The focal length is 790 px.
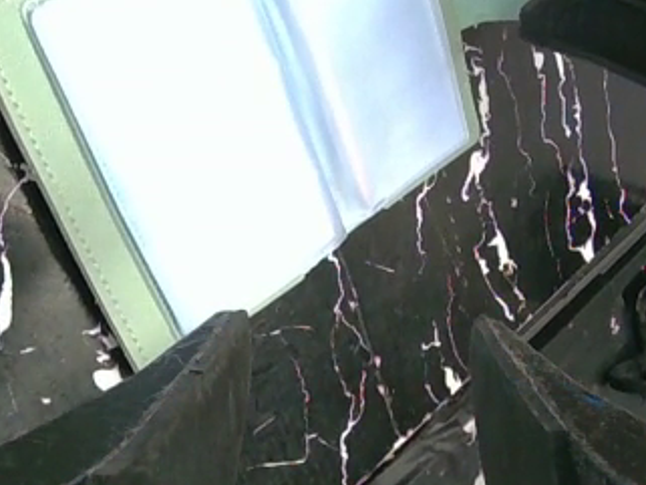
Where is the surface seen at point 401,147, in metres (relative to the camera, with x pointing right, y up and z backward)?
(0.026, 0.031, -0.262)

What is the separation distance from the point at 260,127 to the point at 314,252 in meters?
0.041

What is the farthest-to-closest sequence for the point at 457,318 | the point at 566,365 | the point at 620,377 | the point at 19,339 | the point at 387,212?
the point at 620,377 → the point at 566,365 → the point at 457,318 → the point at 387,212 → the point at 19,339

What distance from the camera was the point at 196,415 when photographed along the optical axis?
103mm

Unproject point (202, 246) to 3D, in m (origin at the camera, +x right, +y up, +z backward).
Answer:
(-0.032, -0.001, -0.215)

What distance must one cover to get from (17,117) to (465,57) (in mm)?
169

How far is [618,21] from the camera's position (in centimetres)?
23.7

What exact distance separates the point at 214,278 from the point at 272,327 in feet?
0.119

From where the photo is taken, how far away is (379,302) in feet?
0.905

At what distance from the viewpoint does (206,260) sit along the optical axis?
8.50 inches

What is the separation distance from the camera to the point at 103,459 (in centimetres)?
8.1

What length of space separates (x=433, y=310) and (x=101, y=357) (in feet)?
0.431

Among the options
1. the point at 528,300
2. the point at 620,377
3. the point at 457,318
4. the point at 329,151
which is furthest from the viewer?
the point at 620,377

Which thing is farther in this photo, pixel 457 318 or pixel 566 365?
pixel 566 365

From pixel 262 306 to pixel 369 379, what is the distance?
0.214 feet

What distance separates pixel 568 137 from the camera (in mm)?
343

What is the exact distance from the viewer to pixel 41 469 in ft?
0.252

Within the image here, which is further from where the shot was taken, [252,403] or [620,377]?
[620,377]

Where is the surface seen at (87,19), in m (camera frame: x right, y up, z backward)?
(-0.055, 0.053, -0.189)

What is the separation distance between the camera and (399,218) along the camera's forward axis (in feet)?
0.913

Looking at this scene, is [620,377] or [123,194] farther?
[620,377]

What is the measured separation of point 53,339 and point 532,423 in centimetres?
14.2

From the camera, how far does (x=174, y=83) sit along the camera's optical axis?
206 millimetres
